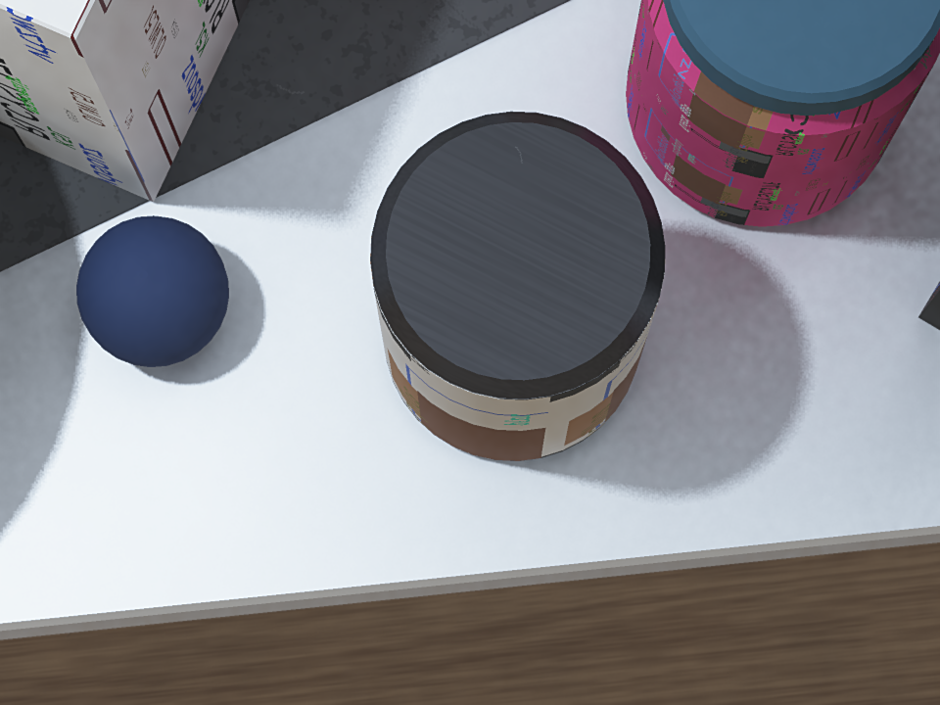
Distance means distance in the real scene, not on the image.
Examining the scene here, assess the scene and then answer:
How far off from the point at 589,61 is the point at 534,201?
0.132m

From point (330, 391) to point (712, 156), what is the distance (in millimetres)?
134

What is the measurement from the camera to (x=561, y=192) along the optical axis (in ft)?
2.184

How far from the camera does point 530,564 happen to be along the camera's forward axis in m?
0.758

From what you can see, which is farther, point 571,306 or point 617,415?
point 617,415

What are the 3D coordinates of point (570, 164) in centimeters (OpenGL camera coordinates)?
(2.5, 4.7, -66.7)

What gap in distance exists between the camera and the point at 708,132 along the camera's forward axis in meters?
0.698

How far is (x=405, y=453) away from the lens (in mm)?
764

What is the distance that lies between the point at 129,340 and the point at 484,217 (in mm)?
125

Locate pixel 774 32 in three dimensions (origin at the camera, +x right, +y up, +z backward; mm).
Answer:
(75, 79, -660)

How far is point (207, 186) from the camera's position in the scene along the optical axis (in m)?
0.780

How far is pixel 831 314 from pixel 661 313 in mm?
49

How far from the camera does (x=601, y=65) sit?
30.96 inches

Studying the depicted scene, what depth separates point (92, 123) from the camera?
2.322 ft

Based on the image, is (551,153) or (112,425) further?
(112,425)

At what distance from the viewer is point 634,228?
26.13 inches
